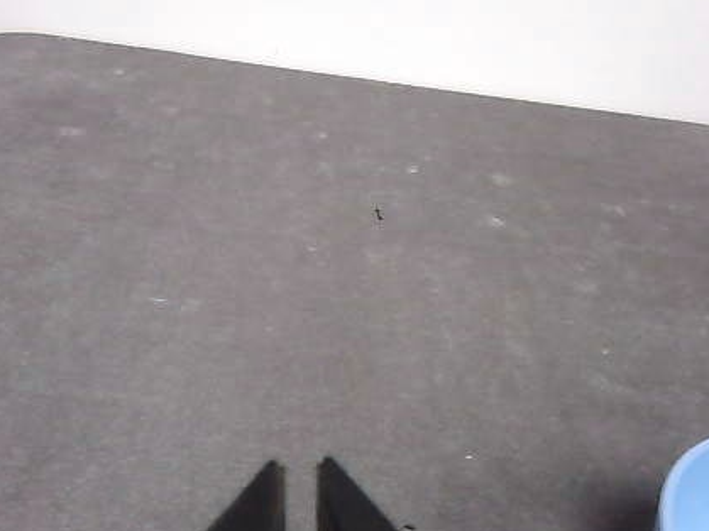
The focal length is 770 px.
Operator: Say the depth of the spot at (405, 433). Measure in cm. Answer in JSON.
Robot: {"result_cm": 31.1}
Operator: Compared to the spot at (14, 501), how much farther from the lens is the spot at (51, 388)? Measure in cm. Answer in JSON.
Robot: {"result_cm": 4.9}
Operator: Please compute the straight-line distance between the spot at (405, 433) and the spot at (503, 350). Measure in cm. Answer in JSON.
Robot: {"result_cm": 8.5}
